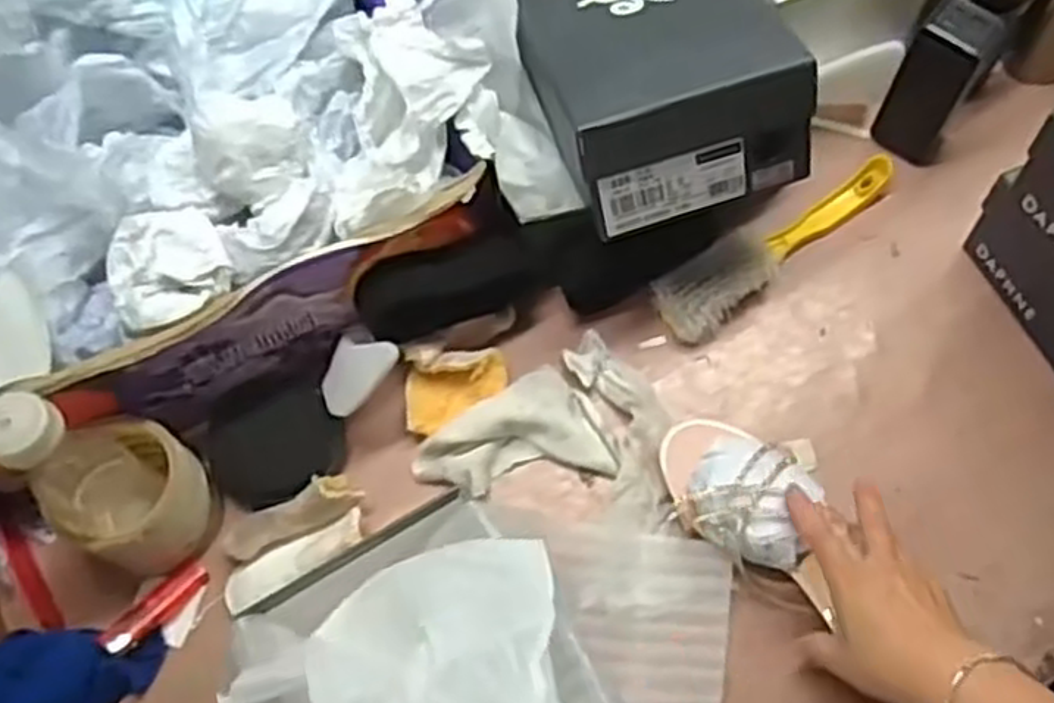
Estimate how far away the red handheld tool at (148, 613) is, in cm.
64.4
